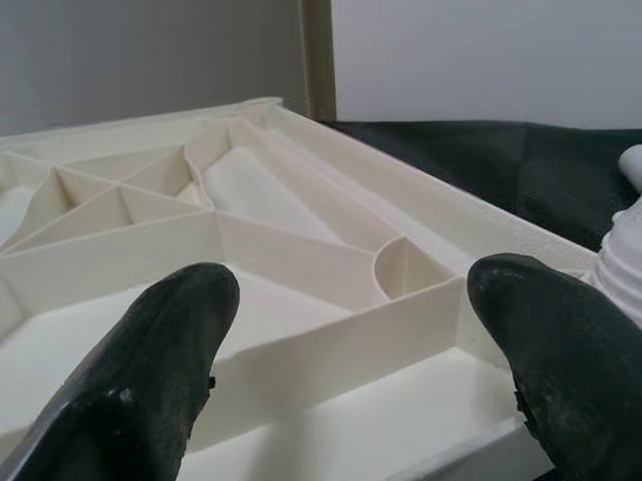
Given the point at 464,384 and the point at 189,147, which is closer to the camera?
the point at 464,384

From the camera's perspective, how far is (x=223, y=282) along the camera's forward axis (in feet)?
0.302

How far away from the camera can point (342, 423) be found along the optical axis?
13.1 centimetres

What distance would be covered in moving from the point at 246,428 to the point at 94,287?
0.100m

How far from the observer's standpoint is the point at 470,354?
145 millimetres

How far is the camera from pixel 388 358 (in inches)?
5.48

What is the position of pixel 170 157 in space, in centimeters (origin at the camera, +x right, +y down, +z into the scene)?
(-10.1, -5.1, 26.9)

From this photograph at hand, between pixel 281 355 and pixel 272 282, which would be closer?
pixel 281 355

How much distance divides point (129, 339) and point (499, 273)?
7.5cm

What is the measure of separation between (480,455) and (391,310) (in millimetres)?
49

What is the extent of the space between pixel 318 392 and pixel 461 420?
46 mm

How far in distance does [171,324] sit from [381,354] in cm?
8.5

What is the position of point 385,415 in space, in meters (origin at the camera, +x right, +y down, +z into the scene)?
(0.021, 0.059, 0.132)

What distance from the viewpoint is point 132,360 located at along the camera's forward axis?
60 mm

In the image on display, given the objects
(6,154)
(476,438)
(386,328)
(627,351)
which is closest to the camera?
(627,351)

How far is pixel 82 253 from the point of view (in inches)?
7.10

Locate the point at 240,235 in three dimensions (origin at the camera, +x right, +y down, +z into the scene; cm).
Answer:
(-3.9, 0.1, 19.7)

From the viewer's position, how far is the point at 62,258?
0.586ft

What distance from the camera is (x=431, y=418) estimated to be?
0.129 meters

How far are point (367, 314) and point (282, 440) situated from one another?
4.7cm

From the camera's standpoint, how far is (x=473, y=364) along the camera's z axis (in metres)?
0.144

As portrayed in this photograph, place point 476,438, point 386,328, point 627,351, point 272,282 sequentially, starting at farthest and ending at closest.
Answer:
point 272,282, point 386,328, point 476,438, point 627,351
